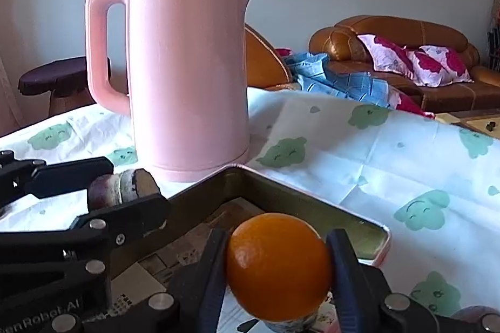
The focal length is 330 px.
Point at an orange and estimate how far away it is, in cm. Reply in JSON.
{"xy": [278, 267], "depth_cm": 9.8}
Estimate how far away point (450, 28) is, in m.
2.993
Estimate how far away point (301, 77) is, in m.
1.294
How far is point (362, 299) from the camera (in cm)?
7.9
